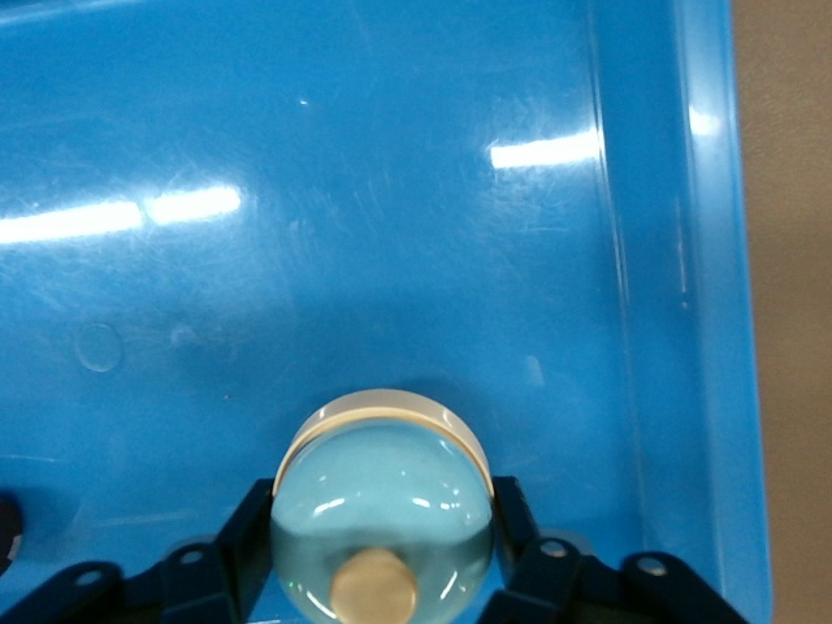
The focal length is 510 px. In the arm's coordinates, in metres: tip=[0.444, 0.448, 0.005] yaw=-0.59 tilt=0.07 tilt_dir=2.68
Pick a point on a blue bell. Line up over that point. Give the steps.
Blue bell: at (384, 501)
Going straight down, the gripper lands at: (385, 497)
Error right in the image ≈ 0.007 m
Error up in the image ≈ 0.022 m
Image right, in the arm's axes = (cos(yaw), sin(yaw)) = (cos(-0.59), sin(-0.59)) = (0.831, -0.556)
Image up, in the arm's axes = (-sin(yaw), cos(yaw)) = (0.556, 0.831)
Move = error right · image right + error up · image up = 0.007 · (0.831, -0.556) + 0.022 · (0.556, 0.831) = (0.018, 0.014) m
Goal = tip + move = (0.444, 0.448) + (0.018, 0.014) = (0.462, 0.462) m
Length of the move = √(0.018² + 0.014²) = 0.023 m
Already lined up (within 0.02 m)? 0.023 ≥ 0.02, so no
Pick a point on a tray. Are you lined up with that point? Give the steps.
Tray: at (390, 169)
Going straight down, the gripper lands at: (385, 497)
Error right in the image ≈ 0.003 m
Error up in the image ≈ 0.105 m
Image right, in the arm's axes = (cos(yaw), sin(yaw)) = (cos(-0.59), sin(-0.59)) = (0.831, -0.556)
Image up, in the arm's axes = (-sin(yaw), cos(yaw)) = (0.556, 0.831)
Move = error right · image right + error up · image up = 0.003 · (0.831, -0.556) + 0.105 · (0.556, 0.831) = (0.061, 0.086) m
Goal = tip + move = (0.444, 0.448) + (0.061, 0.086) = (0.505, 0.534) m
Length of the move = √(0.061² + 0.086²) = 0.105 m
Lined up (within 0.02 m)? 0.105 ≥ 0.02, so no
